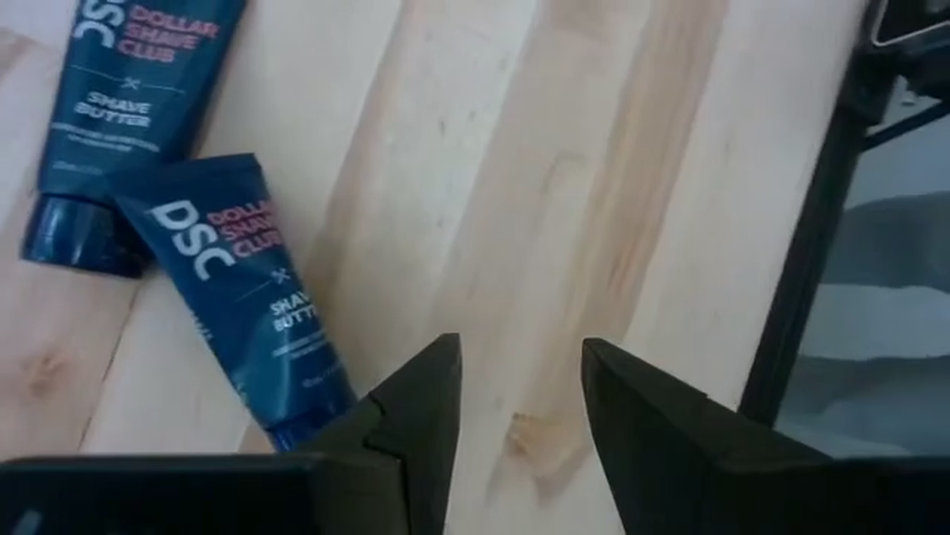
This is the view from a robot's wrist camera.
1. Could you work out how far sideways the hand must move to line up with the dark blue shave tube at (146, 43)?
11.2 cm left.
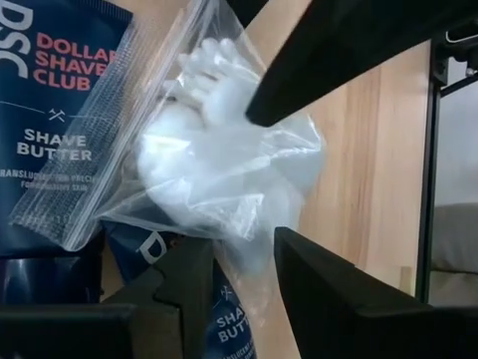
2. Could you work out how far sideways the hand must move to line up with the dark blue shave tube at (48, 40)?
6.0 cm left.
